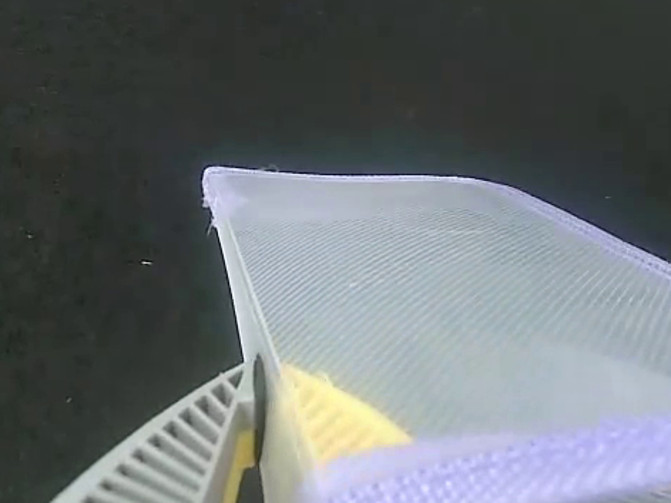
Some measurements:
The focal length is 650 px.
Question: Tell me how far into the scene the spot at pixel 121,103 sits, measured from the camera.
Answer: 28.7 cm

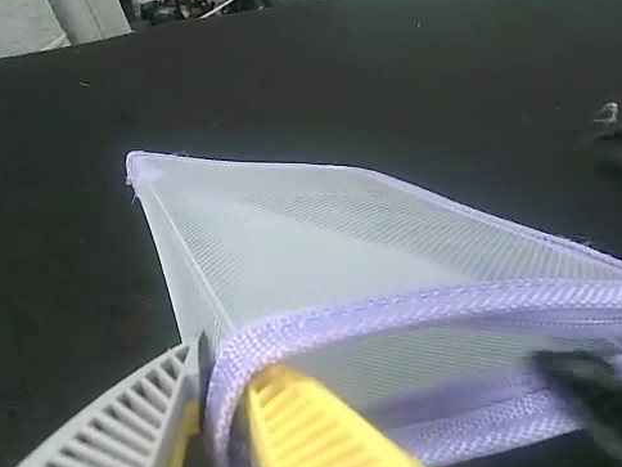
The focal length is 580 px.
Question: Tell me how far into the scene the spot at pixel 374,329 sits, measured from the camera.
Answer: 11.8 cm

